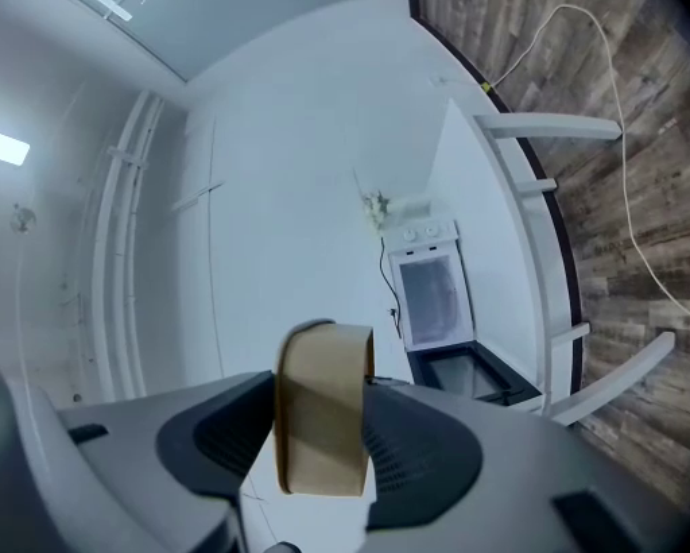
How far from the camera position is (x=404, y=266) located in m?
0.757

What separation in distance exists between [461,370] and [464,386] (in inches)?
2.99

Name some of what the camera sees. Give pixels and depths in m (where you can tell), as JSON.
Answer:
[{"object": "microwave", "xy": [434, 297], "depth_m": 0.733}, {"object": "tan band", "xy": [324, 409]}]

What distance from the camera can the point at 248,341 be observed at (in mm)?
1255

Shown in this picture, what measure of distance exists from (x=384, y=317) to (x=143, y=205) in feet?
7.588

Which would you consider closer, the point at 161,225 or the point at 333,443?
the point at 333,443

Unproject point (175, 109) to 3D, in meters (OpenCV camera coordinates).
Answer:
(-2.026, -2.113, 1.565)

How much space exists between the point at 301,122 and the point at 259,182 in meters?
0.559

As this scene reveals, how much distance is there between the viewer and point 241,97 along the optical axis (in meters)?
1.460

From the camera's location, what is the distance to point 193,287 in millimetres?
1421

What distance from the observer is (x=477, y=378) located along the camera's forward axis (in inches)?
18.46

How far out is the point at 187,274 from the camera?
1450mm

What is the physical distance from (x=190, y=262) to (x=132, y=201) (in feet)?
2.712

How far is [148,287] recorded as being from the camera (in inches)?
53.94

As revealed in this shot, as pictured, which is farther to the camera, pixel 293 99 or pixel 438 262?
pixel 293 99

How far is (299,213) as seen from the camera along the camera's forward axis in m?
1.218

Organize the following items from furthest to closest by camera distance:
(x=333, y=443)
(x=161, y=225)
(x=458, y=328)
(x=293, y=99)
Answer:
(x=161, y=225)
(x=293, y=99)
(x=458, y=328)
(x=333, y=443)

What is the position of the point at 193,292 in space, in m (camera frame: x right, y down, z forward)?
(-1.260, 0.134, 1.419)
